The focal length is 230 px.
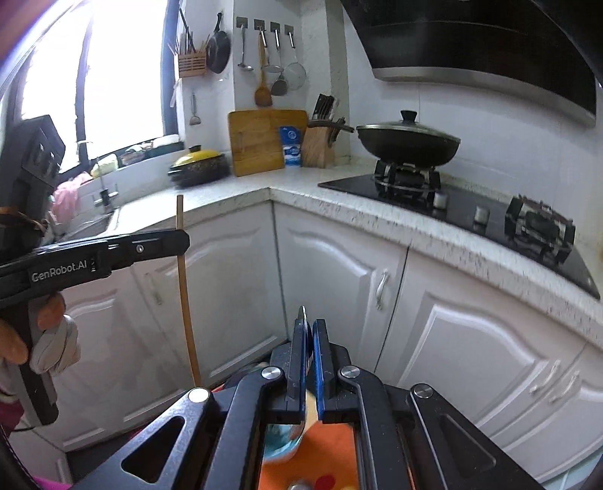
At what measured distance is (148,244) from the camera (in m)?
0.12

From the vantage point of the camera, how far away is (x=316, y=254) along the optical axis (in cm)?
64.8

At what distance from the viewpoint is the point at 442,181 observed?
2.452 feet

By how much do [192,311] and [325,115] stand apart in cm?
90.7

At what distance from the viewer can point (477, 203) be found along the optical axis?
502mm

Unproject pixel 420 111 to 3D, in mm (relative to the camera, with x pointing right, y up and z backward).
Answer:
(469, 626, -688)

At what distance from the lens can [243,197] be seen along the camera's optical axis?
2.009 ft

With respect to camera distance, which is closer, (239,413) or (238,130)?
(239,413)

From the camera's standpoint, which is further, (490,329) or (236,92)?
(236,92)

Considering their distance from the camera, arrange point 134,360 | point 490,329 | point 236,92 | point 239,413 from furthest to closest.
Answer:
1. point 236,92
2. point 134,360
3. point 490,329
4. point 239,413

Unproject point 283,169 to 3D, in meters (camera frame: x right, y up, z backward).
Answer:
(-0.084, 0.416, -0.927)

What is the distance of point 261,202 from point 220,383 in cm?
75.7

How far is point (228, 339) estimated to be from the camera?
2.676 feet

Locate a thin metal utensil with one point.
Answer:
[303,314]

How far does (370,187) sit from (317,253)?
0.777 feet

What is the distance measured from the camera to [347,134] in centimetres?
98.1

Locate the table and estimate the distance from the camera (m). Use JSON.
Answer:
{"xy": [339, 207], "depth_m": 0.485}

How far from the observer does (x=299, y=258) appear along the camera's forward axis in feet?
2.37

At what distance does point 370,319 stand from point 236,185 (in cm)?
58.4
